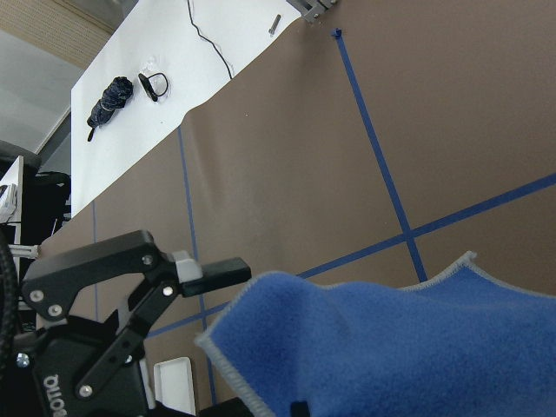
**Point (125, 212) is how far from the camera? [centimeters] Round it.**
Around 96 centimeters.

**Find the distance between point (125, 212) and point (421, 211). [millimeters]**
~721 millimeters

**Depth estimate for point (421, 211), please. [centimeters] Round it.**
About 48 centimeters.

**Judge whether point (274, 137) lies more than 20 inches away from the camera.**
Yes.

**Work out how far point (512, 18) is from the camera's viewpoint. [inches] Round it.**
Somewhere near 17 inches.

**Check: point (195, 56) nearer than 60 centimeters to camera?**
No.

